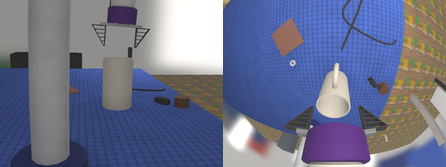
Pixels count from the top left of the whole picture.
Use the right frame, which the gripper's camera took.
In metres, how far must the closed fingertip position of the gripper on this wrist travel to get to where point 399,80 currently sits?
1.381

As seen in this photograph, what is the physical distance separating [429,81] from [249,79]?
247.3cm

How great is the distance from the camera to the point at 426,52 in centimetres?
79.2

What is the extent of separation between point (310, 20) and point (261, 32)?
0.184 metres

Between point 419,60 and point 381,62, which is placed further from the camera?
point 419,60

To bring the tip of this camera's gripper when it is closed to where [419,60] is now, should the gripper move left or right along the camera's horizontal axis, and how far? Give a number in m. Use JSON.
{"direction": "right", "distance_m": 1.329}

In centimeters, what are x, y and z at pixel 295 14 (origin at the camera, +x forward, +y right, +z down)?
(16.6, -10.4, -18.4)

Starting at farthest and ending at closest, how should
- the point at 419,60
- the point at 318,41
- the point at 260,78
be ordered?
1. the point at 419,60
2. the point at 260,78
3. the point at 318,41

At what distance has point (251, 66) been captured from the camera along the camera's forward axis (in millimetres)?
248

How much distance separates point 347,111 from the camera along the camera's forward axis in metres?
0.169

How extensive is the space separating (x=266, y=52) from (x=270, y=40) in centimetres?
4.5

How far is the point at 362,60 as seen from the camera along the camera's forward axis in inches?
8.76

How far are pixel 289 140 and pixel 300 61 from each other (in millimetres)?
1986

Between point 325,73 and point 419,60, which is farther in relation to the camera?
point 419,60

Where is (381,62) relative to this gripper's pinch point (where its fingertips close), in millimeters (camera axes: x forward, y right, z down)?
(89, 130, -96)

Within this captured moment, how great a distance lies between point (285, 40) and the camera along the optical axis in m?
0.201

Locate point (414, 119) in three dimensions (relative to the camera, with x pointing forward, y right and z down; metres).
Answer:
(1.611, 2.300, 1.037)

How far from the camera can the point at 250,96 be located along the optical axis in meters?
0.348

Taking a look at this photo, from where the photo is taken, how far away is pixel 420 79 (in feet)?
3.393

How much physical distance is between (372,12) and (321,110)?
0.269m

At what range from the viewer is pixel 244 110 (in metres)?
0.470

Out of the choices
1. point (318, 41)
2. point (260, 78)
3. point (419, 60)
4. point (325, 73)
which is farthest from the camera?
point (419, 60)

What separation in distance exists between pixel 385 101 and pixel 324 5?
36.6cm

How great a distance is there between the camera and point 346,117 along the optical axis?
341 mm

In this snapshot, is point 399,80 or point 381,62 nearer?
point 381,62

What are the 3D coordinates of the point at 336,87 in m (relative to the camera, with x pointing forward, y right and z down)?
(0.160, 0.004, 0.007)
